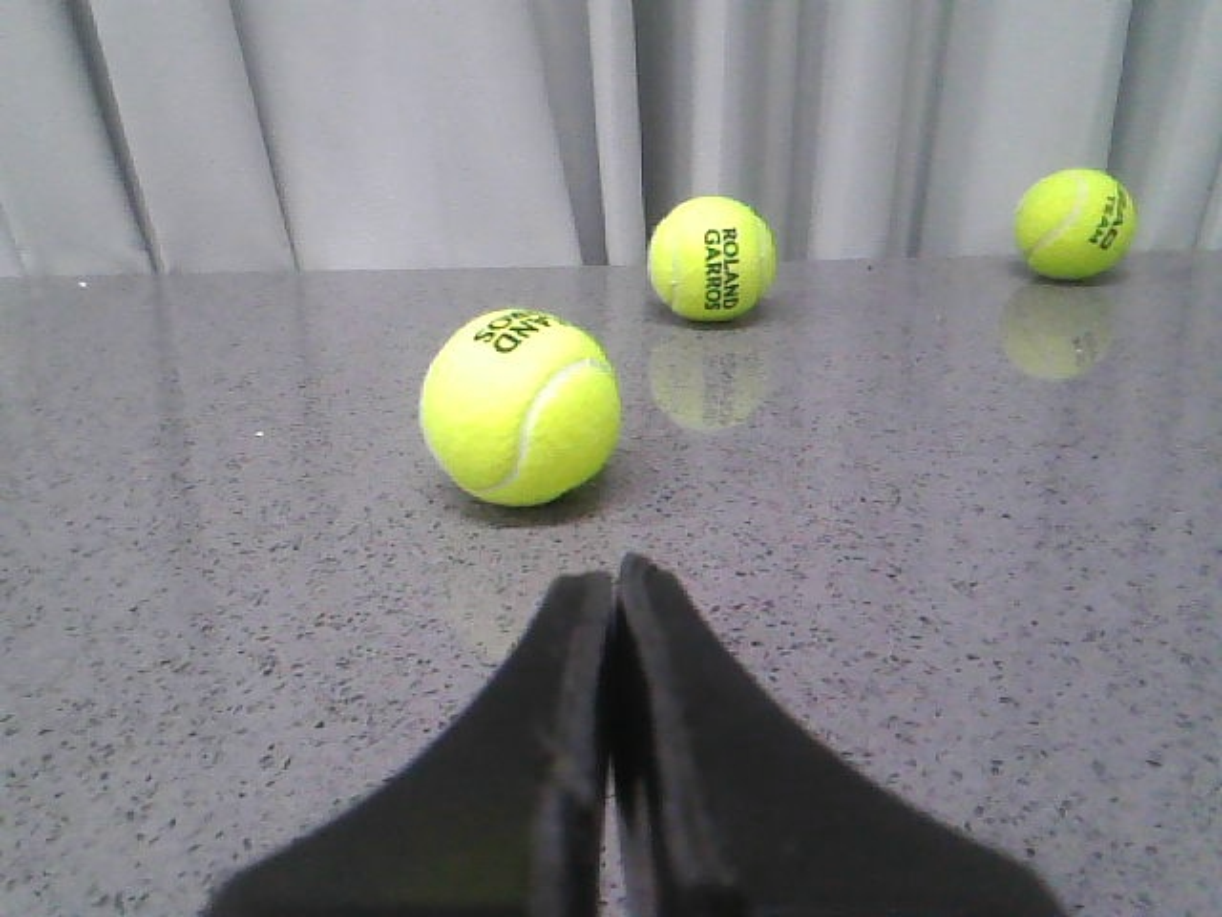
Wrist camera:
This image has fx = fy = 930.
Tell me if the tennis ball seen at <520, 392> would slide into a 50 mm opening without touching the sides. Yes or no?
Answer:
No
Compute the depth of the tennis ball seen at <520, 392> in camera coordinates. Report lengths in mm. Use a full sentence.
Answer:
The distance from the camera to the tennis ball seen at <520, 392> is 295 mm.
